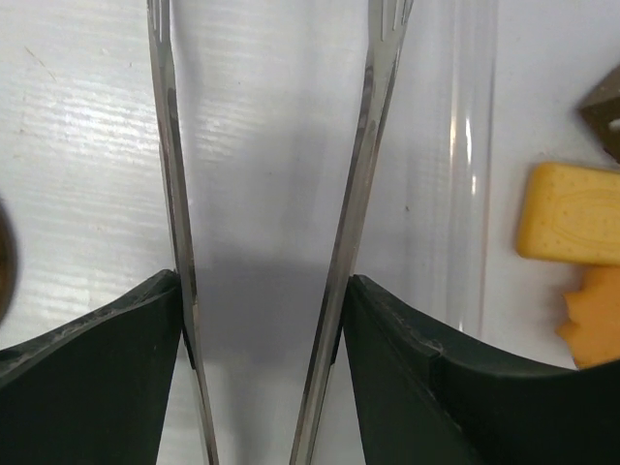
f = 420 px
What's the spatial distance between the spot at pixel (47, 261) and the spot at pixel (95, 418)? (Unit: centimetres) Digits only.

9.7

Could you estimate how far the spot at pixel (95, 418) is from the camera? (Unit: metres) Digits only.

0.071

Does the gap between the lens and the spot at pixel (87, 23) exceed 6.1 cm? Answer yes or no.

yes

